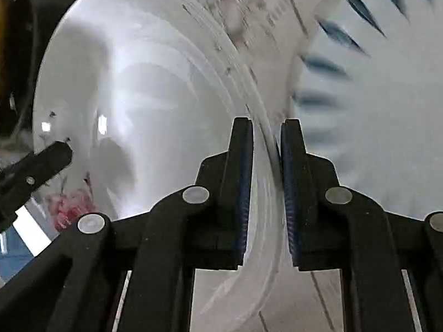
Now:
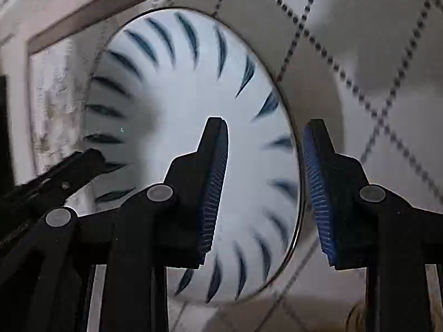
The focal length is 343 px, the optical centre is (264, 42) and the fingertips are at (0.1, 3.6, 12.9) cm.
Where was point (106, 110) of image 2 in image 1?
[337, 38]
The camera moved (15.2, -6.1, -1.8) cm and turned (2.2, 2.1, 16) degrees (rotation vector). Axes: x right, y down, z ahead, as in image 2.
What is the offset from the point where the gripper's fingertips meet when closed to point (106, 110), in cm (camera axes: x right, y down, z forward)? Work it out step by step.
Match in image 1: (337, 38)
Lens distortion: large, but it has little effect on this depth
With the camera's turn undone = (337, 38) rotated by (-2.2, -2.1, -16) degrees = (322, 33)
Disparity in x = 322 - 106 = 216 px
Pixels from centre = 322 - 264 = 58 px
Depth = (focal length * move right - pixels from centre * move ahead) / disparity = (343 * 15.2 - 58 * (-1.8)) / 216 = (5213.6 - (-104.4)) / 216 = 5318 / 216 = 24.6 cm
Right of the camera: about -12.5 cm
Down from the camera: about 5.4 cm
Offset = (right, down, depth) - fingertips = (-12.5, 5.4, 24.6) - (0.1, 3.6, 12.9) = (-12.6, 1.8, 11.7) cm
Between the fingers? no
